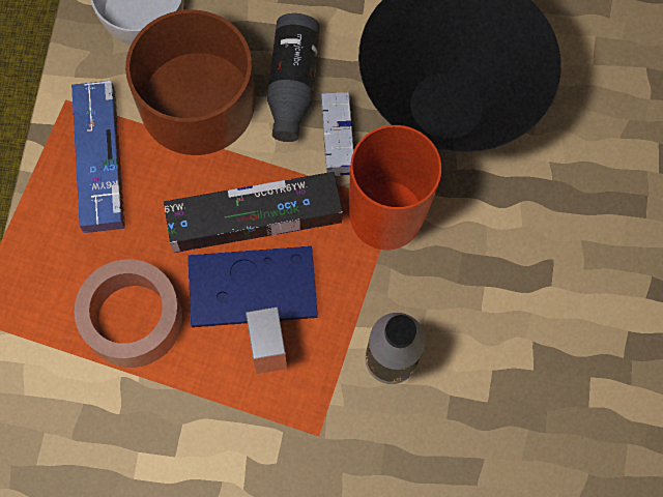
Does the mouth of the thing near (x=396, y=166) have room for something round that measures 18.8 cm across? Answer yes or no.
No
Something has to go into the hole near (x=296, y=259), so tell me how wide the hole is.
1.2 cm
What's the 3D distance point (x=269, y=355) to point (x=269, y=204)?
18.2 cm
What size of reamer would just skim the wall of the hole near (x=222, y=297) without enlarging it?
1.3 cm
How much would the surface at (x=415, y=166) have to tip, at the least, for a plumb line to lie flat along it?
2°
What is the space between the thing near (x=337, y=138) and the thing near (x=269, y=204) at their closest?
0.9 cm
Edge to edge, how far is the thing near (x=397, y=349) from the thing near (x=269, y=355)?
8.5 cm
